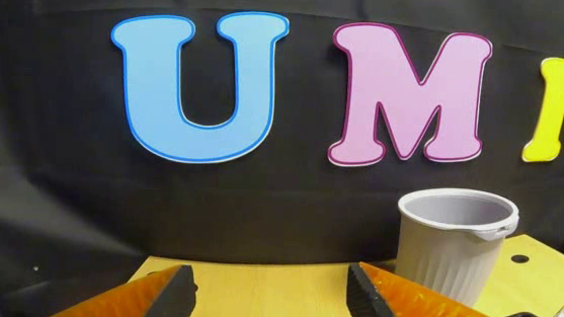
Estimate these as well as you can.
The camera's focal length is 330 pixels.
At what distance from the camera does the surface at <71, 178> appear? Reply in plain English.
Along the camera's viewing axis, the surface at <71, 178> is 55 centimetres out.
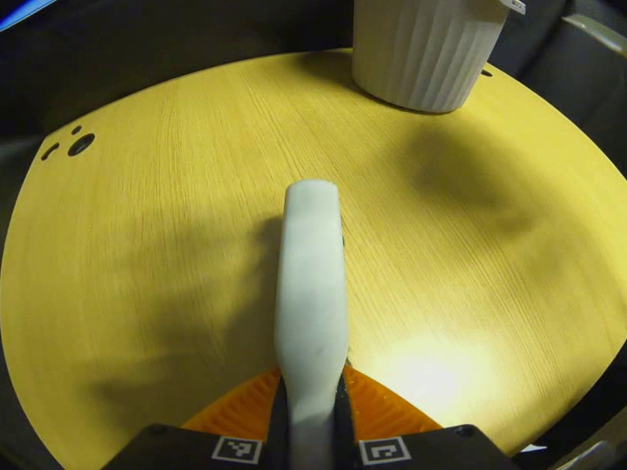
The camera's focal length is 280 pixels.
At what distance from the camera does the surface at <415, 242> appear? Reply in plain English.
Along the camera's viewing axis, the surface at <415, 242> is 23 centimetres out.
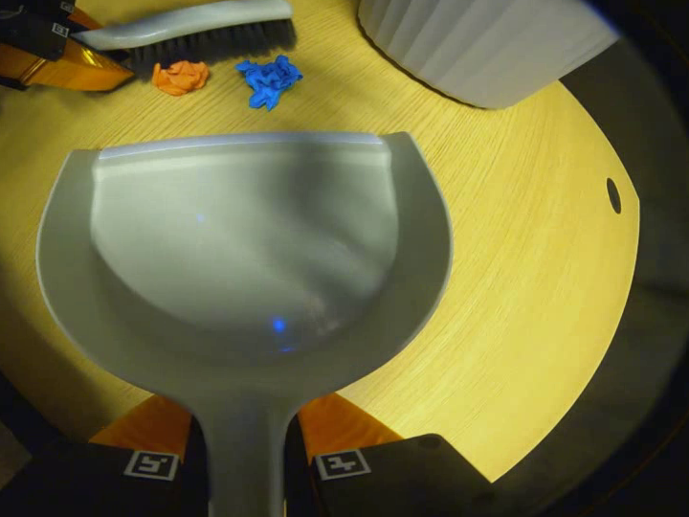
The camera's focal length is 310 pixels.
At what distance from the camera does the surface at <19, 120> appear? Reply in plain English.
Along the camera's viewing axis, the surface at <19, 120> is 13 centimetres out.
